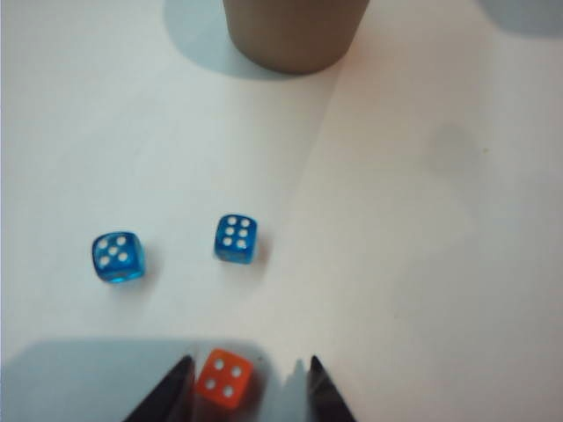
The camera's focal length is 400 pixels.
From the wrist camera's point of view, how high or low is the orange die relative to the gripper's aim? (in centimetres) Leave out the unit. Count up as positive.
=> -0.7
How far sideways must you move the gripper to be aligned with the orange die? (in centimetres) Leave out the unit. Count right as positive.
=> -0.7
